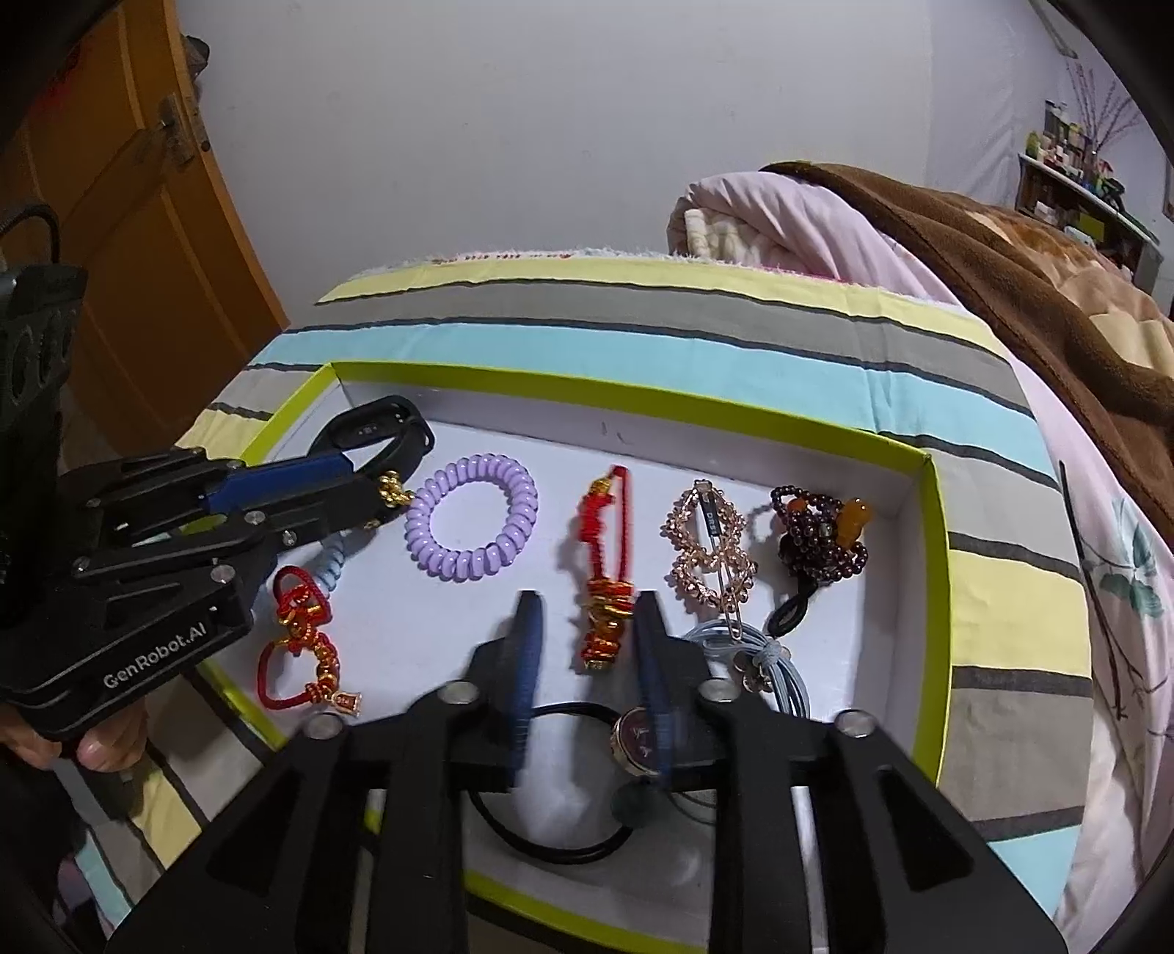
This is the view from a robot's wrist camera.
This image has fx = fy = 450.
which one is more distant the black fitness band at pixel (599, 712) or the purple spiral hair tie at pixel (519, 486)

the purple spiral hair tie

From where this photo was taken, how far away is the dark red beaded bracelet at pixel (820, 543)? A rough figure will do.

about 12 centimeters

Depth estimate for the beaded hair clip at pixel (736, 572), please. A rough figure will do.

about 14 centimeters

